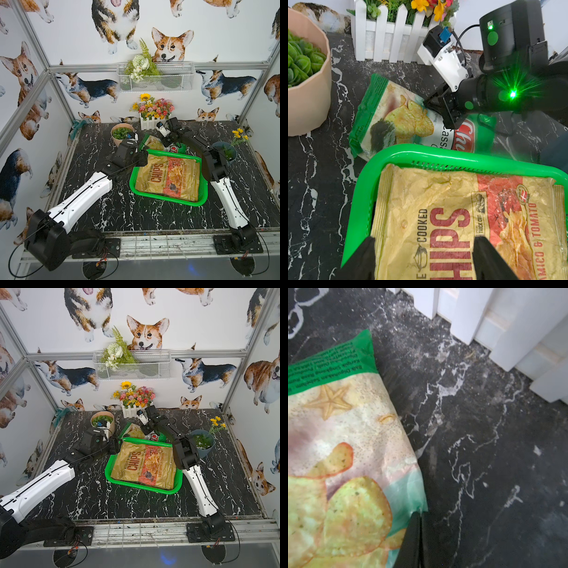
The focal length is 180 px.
Sideways distance, fingertips to the green basket seen at <453, 155>?
3.7 cm to the right

How far in front of the end effector tip, along its axis, is the green basket seen at <453, 155>?
15.8 cm

